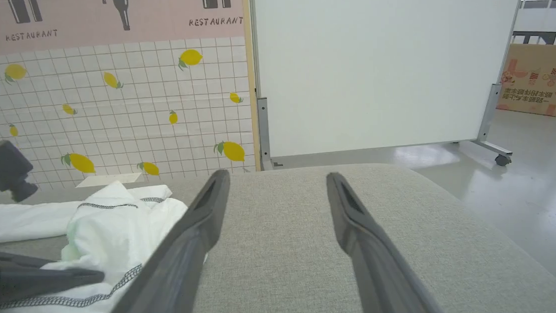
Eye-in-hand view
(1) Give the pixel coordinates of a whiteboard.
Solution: (x=374, y=62)
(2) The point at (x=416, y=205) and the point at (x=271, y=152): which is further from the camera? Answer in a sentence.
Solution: I think the point at (x=271, y=152).
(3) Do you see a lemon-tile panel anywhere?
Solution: Yes.
